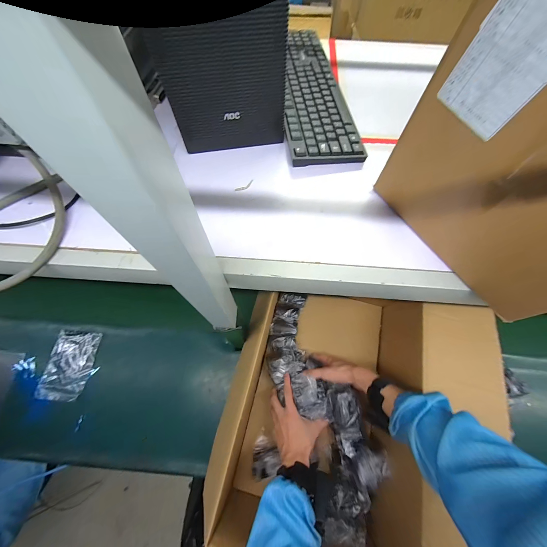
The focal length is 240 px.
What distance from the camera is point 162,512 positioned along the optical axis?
1.089 meters

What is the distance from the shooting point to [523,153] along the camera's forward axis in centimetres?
20.2

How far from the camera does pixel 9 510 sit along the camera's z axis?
2.287 feet

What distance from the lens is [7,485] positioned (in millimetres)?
671

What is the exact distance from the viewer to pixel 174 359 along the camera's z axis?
71.5cm

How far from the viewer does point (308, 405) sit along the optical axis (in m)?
0.506

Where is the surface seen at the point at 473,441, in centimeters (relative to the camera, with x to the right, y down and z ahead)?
(24.8, 20.8, 29.1)

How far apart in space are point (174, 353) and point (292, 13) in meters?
1.354

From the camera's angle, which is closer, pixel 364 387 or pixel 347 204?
pixel 347 204

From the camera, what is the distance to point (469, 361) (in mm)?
435

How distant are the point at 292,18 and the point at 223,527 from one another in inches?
63.27

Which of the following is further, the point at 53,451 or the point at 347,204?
the point at 53,451

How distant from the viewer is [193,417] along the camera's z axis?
666mm

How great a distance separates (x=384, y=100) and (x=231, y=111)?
30.4cm

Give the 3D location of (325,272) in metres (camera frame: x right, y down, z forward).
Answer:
(0.069, -0.002, 0.313)

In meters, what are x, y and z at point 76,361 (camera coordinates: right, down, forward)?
(-0.576, 0.256, 0.689)

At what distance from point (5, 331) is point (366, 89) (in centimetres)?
120.0

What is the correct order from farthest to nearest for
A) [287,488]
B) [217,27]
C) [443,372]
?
1. [443,372]
2. [287,488]
3. [217,27]

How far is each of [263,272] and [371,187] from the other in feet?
0.739

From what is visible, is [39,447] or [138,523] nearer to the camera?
[39,447]

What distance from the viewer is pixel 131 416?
664 millimetres

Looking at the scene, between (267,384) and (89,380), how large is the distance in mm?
513

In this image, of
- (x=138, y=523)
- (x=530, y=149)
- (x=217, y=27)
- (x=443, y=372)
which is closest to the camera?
(x=530, y=149)
